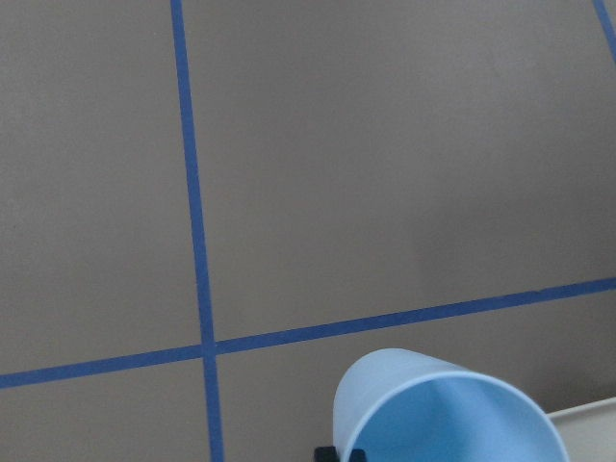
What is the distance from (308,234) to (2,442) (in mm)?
279

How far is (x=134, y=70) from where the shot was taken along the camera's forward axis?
40.6cm

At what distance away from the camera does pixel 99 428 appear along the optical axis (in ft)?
1.103

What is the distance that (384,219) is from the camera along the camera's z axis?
0.391 metres

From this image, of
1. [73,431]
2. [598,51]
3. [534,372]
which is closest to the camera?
[73,431]

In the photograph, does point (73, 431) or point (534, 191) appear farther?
point (534, 191)

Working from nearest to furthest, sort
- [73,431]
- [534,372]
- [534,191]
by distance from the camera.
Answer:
[73,431] < [534,372] < [534,191]

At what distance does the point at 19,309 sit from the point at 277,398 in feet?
0.705

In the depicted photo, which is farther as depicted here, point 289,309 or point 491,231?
point 491,231

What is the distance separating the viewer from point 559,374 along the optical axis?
1.219 feet

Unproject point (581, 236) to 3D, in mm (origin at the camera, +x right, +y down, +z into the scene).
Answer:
(245, 2, 401)

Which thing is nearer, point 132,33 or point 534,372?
point 534,372

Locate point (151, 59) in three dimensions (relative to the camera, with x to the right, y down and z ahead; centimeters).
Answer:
(-14.4, -16.0, 41.0)

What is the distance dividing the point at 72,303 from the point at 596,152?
19.00 inches

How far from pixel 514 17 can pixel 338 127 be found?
221mm

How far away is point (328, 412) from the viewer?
35.2 cm

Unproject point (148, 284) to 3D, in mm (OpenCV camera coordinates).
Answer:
(-130, 41, 363)

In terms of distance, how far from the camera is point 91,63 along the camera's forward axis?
40.4cm

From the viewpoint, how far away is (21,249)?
0.362 meters

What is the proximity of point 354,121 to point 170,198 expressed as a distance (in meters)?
0.178

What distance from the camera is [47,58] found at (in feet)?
1.320

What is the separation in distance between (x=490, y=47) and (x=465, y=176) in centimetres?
14.0

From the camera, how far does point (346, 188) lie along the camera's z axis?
0.395m
